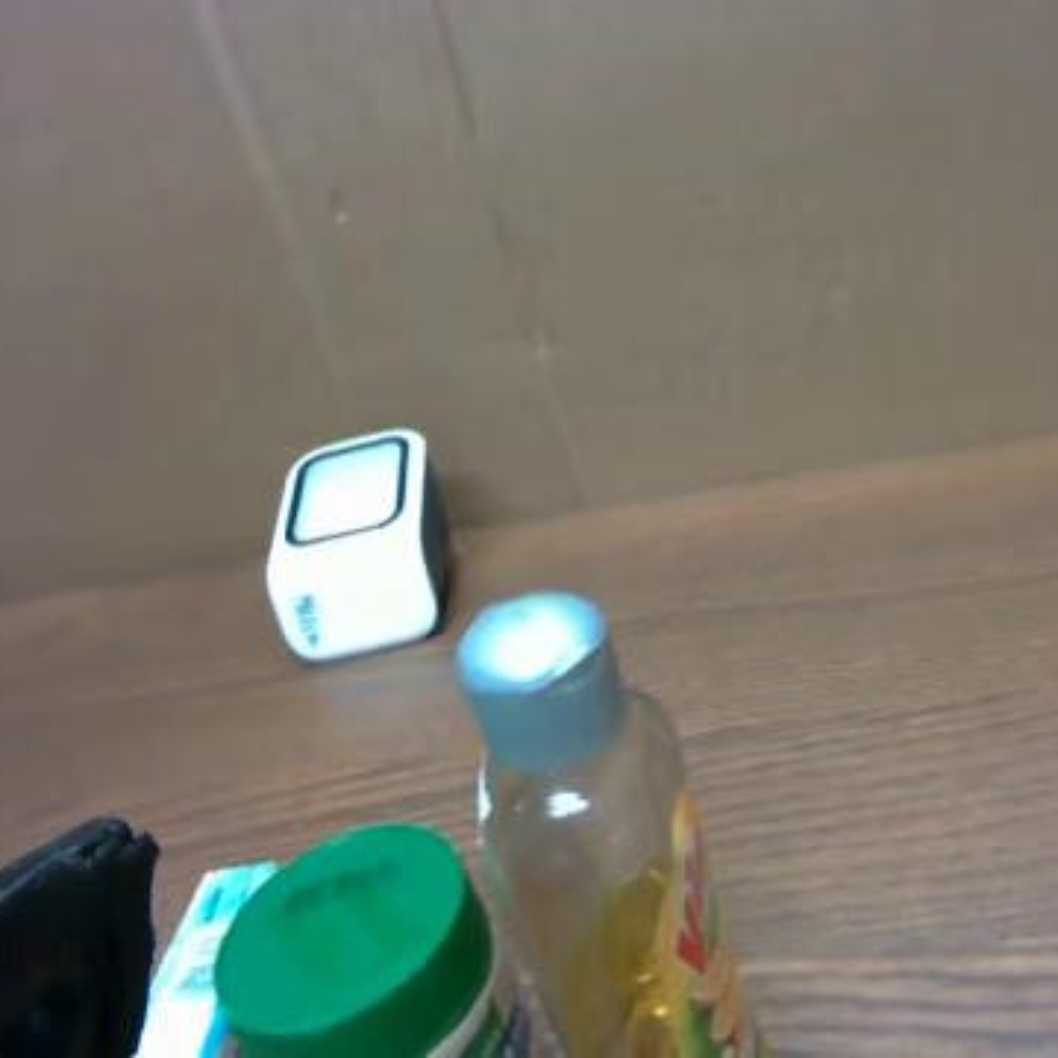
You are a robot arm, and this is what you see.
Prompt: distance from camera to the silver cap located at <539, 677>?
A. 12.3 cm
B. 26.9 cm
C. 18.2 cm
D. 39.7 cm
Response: C

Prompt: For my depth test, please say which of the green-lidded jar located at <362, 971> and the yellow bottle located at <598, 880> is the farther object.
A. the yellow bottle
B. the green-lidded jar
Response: B

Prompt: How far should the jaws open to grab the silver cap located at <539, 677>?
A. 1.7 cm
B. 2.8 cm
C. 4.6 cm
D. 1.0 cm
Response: B

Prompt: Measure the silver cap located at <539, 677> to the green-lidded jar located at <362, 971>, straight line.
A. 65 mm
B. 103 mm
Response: B

